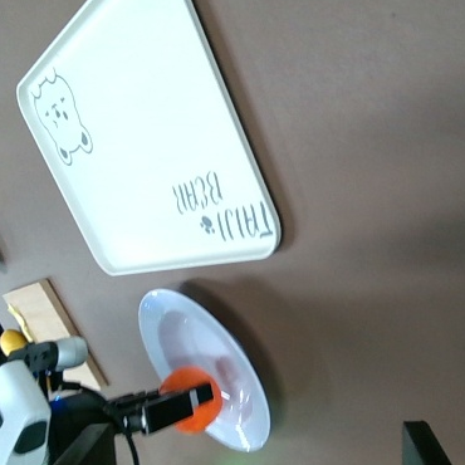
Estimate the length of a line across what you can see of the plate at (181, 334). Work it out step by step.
True span: about 21.3 cm
Edge pixels: (145, 297), (267, 439)
Apparent span = sqrt((267 - 145)^2 + (439 - 297)^2) = 187 px
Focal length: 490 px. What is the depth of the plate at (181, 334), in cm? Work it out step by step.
Distance = focal length * true span / apparent span = 490 * 21.3 / 187 = 55.8 cm
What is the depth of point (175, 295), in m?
0.52
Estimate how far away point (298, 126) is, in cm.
35.9
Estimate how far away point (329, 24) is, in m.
0.31
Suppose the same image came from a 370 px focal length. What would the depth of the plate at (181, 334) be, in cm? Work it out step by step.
Distance = focal length * true span / apparent span = 370 * 21.3 / 187 = 42.1 cm
